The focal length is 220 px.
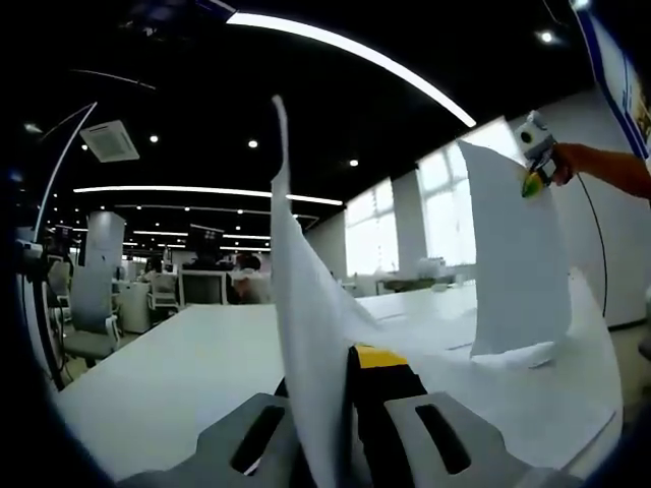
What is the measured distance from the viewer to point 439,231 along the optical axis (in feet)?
9.485

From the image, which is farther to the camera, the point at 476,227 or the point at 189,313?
the point at 189,313

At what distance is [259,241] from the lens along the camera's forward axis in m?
5.563

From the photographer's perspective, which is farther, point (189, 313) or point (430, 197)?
point (430, 197)

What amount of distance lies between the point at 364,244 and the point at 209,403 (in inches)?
174.54

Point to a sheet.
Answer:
(304, 337)

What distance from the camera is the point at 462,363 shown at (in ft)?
0.705

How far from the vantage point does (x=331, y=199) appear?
469.2 cm

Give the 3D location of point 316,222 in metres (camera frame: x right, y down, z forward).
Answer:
(-0.827, -0.647, 6.108)

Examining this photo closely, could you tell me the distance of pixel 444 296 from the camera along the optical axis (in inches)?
37.55

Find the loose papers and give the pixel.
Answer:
(509,397)

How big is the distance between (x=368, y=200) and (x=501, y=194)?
4303mm

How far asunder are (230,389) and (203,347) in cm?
17.7

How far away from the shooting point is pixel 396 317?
586mm

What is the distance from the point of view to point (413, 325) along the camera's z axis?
0.466m

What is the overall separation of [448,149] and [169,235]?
23.694 feet

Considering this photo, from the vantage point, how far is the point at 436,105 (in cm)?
225.8

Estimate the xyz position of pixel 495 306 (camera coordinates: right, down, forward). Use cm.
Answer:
(18.4, 7.6, 20.8)

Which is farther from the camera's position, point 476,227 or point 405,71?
point 405,71
